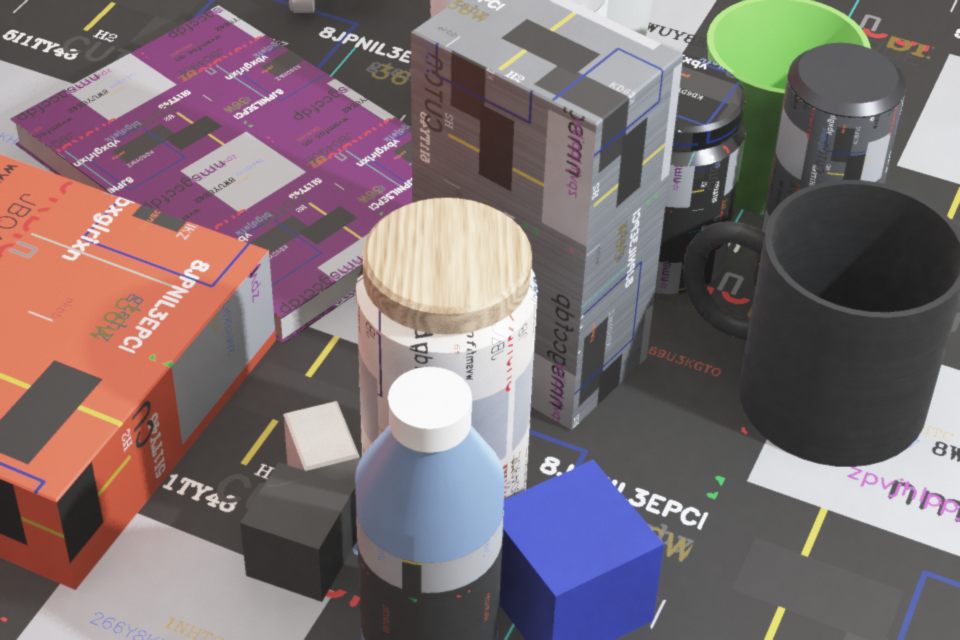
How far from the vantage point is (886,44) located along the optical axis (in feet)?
3.557

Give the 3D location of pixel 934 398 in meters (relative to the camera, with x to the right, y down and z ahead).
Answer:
(0.215, 0.037, 0.886)

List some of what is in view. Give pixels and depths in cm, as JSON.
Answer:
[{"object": "mug", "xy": [829, 352], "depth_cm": 80.7}, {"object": "cube", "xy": [577, 560], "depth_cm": 74.8}]

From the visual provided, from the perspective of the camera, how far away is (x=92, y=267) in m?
0.851

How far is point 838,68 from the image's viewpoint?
2.775ft

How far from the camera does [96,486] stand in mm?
782

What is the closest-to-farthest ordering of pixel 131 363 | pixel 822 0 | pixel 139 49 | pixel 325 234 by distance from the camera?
pixel 131 363 → pixel 325 234 → pixel 139 49 → pixel 822 0

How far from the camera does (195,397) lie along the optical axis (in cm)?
84.2

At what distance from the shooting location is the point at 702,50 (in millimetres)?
1077

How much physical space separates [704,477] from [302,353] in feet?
0.660

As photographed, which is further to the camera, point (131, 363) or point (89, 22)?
point (89, 22)

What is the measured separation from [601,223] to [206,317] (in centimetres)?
18.2

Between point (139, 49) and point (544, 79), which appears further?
point (139, 49)

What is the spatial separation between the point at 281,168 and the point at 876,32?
36.7cm

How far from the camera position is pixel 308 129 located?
99.0 centimetres

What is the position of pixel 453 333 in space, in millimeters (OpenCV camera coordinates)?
(-10, 5, 712)

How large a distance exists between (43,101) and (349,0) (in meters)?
0.200

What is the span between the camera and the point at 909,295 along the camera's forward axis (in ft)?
2.868
